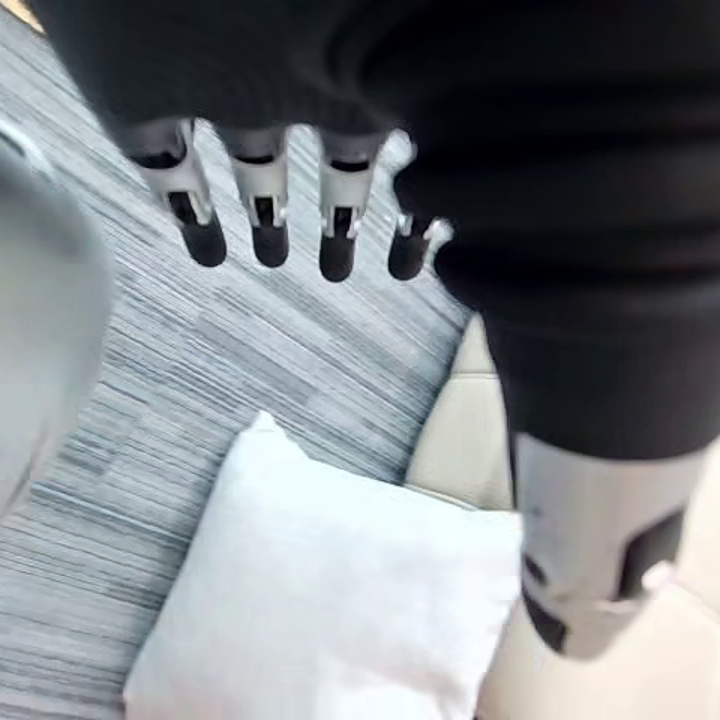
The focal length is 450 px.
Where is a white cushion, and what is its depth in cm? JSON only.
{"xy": [336, 596], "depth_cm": 39.9}
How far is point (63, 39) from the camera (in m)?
0.067
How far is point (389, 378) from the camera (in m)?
0.697
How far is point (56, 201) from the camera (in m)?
0.158
